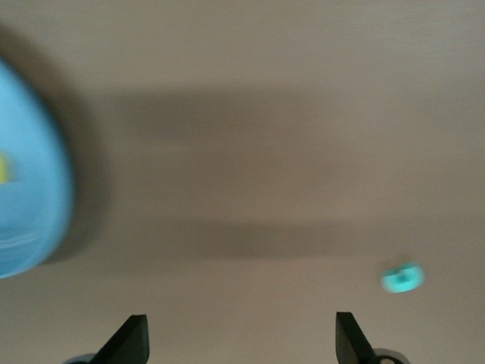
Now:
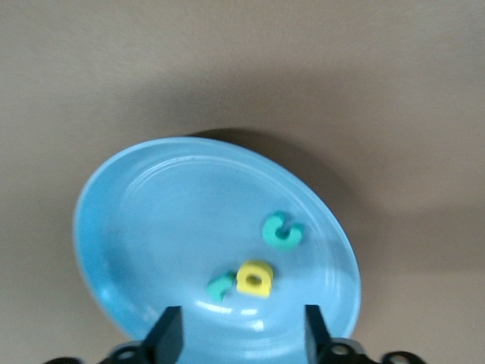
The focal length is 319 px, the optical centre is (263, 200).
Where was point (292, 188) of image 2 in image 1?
out of view
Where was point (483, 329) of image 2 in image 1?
[189, 217]
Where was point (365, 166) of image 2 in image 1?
[60, 53]
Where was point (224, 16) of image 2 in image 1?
out of view
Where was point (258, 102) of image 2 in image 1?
out of view
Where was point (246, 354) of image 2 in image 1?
out of view
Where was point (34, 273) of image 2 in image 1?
out of view
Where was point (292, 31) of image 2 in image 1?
out of view
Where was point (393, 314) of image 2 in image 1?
[118, 206]
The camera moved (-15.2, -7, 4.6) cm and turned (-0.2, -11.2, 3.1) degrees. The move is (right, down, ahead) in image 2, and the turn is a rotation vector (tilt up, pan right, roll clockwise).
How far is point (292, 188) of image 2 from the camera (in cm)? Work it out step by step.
Same point in image 1: out of view, so can't triangulate
Estimated depth ≈ 18.5 cm
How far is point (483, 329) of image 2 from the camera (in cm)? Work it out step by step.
Same point in image 1: (189, 217)
Lens distortion: small
With the camera's turn undone = (189, 217) rotated by (0.2, 11.2, -3.1) degrees = (254, 218)
Shift in x = 254 - 483 = -229 px
Pixels from centre = 254 - 263 = -9 px
Depth = (focal length × move right - pixels from centre × move ahead) / shift = (319 × (-15.2) - (-9) × 4.6) / (-229) = (-4848.8 - (-41.4)) / (-229) = -4807.4 / (-229) = 21.0 cm
